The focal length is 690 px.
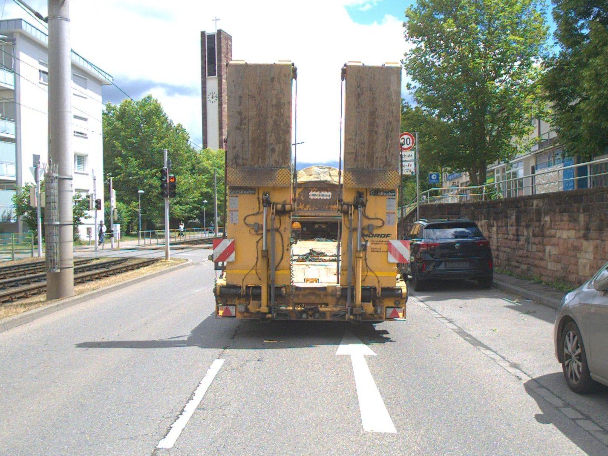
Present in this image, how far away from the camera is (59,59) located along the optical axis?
13749 millimetres

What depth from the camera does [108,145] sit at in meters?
67.0

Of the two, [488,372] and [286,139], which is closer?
[488,372]

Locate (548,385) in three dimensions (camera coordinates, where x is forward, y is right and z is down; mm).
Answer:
(6550, 2350, 1450)

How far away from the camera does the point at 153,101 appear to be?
223ft

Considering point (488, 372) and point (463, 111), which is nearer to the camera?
point (488, 372)

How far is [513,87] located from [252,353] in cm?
2119

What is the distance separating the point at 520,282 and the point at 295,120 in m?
8.28

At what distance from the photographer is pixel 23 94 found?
46.0 m

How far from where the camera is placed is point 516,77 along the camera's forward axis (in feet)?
90.6

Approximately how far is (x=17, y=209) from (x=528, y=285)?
124ft

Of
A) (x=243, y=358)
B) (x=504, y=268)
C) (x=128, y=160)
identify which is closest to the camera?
(x=243, y=358)

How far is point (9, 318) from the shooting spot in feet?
36.1

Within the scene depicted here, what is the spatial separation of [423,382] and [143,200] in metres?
64.2

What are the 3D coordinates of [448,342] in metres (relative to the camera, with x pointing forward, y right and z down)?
(8.92, 1.88, 1.42)

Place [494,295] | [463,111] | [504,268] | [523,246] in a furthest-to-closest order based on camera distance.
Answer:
1. [463,111]
2. [504,268]
3. [523,246]
4. [494,295]

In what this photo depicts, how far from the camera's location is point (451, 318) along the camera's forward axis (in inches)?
437

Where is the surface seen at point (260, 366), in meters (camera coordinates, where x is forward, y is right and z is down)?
(7.32, -0.46, 1.40)

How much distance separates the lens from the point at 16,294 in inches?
608

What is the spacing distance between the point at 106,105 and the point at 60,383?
64.1 meters

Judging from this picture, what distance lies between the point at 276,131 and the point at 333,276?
2.09m

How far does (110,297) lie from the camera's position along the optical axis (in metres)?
14.0

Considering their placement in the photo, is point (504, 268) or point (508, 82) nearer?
point (504, 268)
